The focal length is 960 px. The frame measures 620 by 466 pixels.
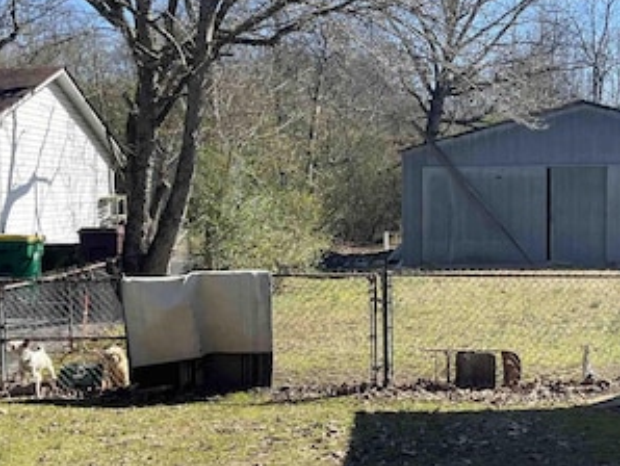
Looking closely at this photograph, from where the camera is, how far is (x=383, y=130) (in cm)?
3534

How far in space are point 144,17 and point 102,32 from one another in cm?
475

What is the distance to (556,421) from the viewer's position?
7141mm

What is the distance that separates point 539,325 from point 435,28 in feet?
13.6

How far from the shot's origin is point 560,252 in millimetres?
23880

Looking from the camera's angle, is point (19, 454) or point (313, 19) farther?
point (313, 19)

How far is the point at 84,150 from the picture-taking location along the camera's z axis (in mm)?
20509

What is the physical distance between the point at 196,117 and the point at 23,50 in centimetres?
2077

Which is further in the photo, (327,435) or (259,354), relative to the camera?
(259,354)

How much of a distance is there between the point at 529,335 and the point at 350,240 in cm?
2039

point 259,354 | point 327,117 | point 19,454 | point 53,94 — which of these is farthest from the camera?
point 327,117

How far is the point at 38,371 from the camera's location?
891 centimetres

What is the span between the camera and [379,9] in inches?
476

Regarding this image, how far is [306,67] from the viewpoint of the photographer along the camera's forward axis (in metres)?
30.7

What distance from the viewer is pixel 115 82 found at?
94.3ft

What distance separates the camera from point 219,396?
8791 mm

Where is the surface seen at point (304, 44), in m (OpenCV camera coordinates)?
(-0.05, -2.84, 14.86)

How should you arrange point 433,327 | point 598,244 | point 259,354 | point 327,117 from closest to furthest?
point 259,354
point 433,327
point 598,244
point 327,117

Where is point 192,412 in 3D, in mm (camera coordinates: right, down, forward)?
(-982, 1521, 8146)

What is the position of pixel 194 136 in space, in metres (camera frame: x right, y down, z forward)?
(-1.55, -1.31, 13.47)

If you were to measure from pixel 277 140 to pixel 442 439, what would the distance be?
571 inches

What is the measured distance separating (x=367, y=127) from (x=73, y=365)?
25.2m
